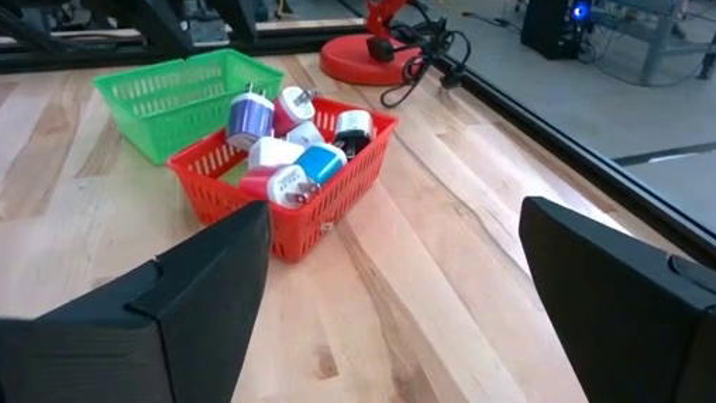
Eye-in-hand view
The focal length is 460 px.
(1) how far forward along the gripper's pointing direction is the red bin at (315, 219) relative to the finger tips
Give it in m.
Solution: 0.171 m
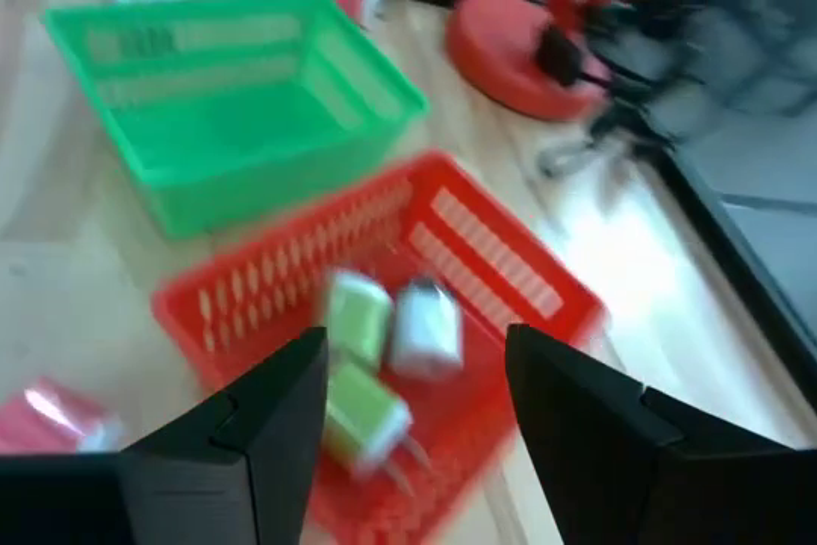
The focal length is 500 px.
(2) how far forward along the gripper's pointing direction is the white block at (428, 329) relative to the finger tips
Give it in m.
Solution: 0.093 m
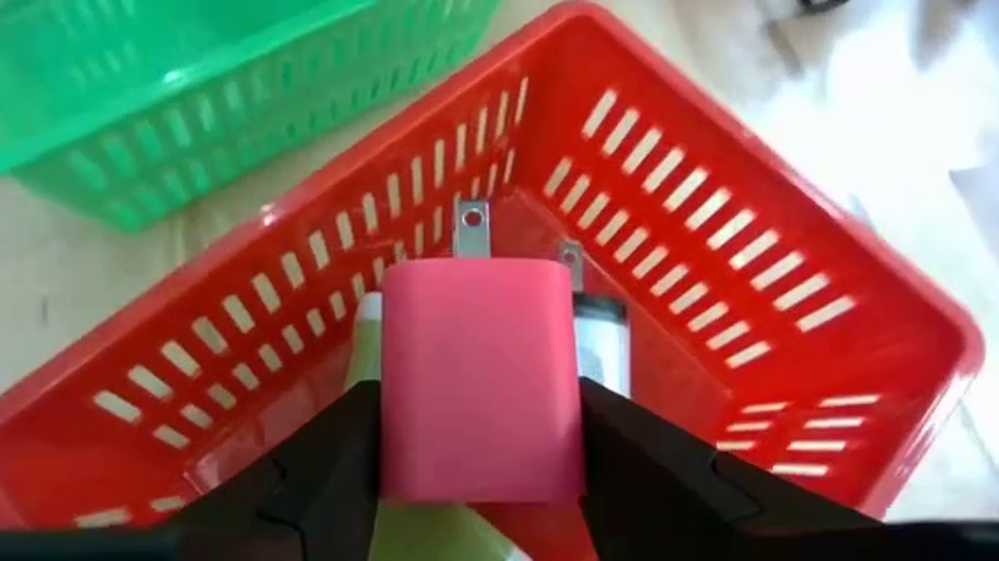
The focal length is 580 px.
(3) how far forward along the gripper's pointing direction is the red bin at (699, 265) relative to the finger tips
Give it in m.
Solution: 0.047 m
